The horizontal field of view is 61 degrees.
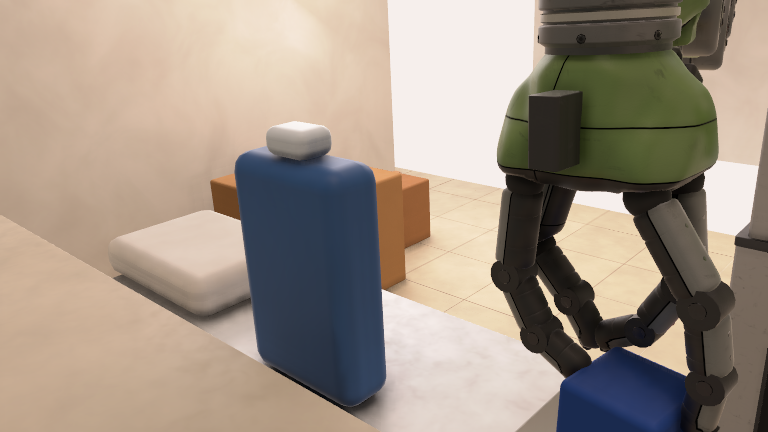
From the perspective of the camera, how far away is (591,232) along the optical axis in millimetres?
3701

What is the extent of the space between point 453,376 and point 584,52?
29.57 inches

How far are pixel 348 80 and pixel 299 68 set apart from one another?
40.1 centimetres

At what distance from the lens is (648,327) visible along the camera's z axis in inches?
12.67

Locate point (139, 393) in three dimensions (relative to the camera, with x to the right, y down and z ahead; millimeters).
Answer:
(-274, 199, 732)

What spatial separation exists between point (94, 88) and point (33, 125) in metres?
0.310

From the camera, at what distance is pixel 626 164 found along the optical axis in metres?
0.265

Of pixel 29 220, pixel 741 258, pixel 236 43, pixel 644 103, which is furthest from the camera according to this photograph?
pixel 236 43

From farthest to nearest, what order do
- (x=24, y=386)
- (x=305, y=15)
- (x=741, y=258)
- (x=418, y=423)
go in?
1. (x=305, y=15)
2. (x=741, y=258)
3. (x=418, y=423)
4. (x=24, y=386)

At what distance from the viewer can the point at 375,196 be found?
824mm

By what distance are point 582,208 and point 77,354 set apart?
3.649 m

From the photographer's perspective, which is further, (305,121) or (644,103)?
(305,121)

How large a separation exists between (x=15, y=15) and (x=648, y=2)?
2.971 metres

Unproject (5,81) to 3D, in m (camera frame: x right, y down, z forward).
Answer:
(-1.549, -0.550, 2.675)

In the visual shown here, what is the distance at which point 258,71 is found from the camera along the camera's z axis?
3568 millimetres

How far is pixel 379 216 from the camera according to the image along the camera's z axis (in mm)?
2990

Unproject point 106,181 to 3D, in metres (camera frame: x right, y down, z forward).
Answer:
(-1.302, -0.162, 3.068)

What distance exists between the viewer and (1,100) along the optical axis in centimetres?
267.8

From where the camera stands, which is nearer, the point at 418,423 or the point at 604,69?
the point at 604,69

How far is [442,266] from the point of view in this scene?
3.365 m

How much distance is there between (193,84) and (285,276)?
104.67 inches

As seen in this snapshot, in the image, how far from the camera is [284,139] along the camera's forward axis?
82.5 centimetres

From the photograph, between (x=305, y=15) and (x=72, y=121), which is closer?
(x=72, y=121)
